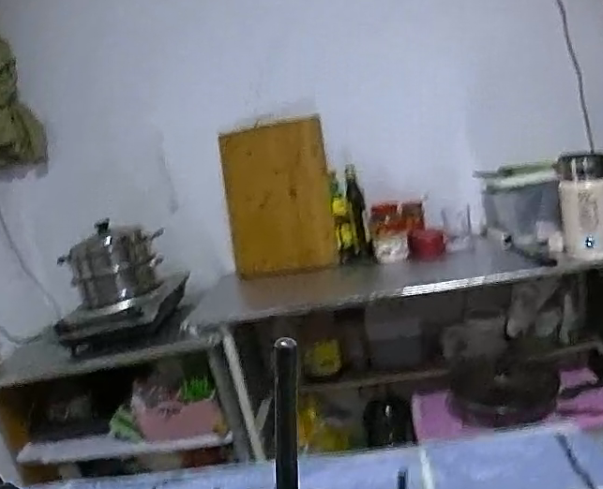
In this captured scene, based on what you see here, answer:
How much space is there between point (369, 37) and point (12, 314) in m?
1.365

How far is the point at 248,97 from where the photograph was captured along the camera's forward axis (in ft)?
5.601

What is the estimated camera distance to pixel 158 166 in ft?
5.795

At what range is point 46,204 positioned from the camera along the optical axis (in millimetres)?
1812

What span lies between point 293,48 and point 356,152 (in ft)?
1.205

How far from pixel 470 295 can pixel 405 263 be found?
0.297 meters

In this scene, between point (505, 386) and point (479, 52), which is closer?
point (505, 386)

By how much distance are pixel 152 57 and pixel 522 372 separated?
55.94 inches

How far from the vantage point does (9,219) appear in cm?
173.5

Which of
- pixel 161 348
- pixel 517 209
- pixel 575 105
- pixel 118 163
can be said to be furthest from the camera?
pixel 118 163

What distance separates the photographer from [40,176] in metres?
1.795

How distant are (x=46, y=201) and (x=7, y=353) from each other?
0.532 meters

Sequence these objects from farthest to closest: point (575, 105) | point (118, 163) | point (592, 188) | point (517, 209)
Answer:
1. point (118, 163)
2. point (575, 105)
3. point (517, 209)
4. point (592, 188)

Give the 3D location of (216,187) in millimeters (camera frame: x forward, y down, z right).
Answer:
(1765, -179, -259)

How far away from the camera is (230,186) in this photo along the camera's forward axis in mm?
1734

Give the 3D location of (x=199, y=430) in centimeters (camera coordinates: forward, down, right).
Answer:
(138.3, 46.4, -25.9)

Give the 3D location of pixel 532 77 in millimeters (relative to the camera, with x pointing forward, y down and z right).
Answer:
(1606, -533, 687)

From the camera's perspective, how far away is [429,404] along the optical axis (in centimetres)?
154.4

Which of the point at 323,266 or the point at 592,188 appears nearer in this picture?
the point at 592,188

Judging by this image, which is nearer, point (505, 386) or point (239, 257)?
point (505, 386)

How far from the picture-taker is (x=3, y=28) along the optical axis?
67.17 inches

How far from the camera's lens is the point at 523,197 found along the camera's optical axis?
4.745 ft

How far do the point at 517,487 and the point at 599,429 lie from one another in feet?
3.135
